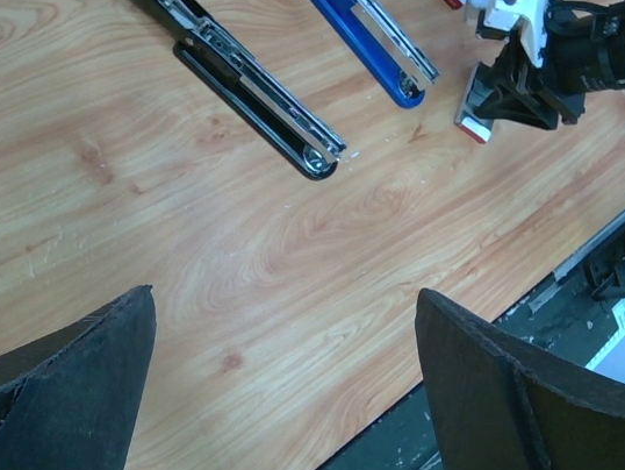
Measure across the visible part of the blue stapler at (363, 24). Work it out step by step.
True span ≈ 3.8 cm
Endpoints: (345, 40), (382, 8)
Apparent span = sqrt((382 - 345)^2 + (40 - 8)^2) = 49 px
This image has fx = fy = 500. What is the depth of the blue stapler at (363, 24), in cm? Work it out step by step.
Distance from the camera = focal length * true span / apparent span = 500 * 3.8 / 49 = 38.8 cm
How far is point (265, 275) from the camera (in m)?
0.386
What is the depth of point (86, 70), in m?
0.329
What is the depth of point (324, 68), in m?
0.417
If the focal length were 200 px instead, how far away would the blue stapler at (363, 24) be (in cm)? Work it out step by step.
Distance from the camera = focal length * true span / apparent span = 200 * 3.8 / 49 = 15.5 cm
